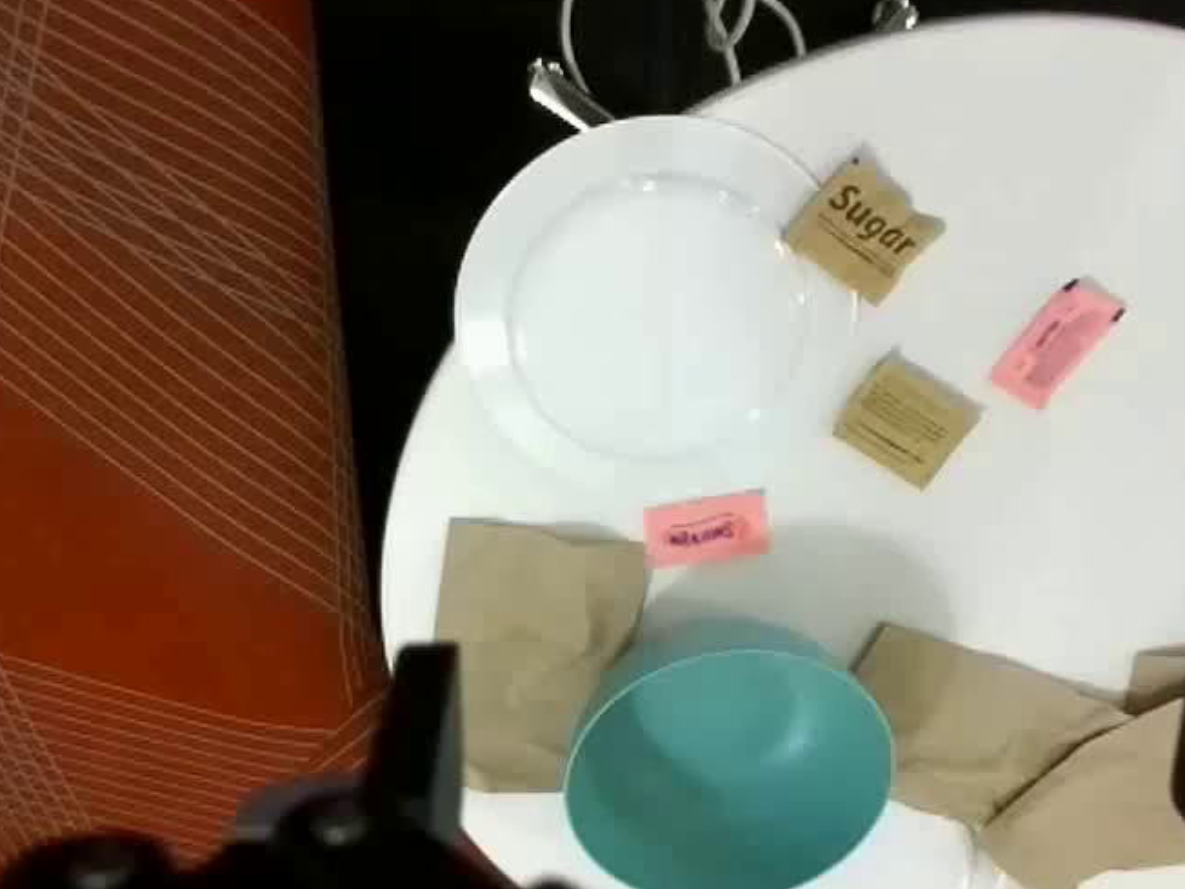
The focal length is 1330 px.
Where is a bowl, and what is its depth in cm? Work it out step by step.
Location: (729, 773)
Edge pixels: (582, 720), (882, 810)
Span in the image = √((882 - 582)² + (810 - 720)²) = 313 px
Actual span ≈ 16.3 cm
Depth = focal length × actual span / span in the image = 1330 × 16.3 / 313 = 69.3 cm
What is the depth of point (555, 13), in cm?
127.0
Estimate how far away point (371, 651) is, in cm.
102.6
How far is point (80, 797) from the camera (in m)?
1.077
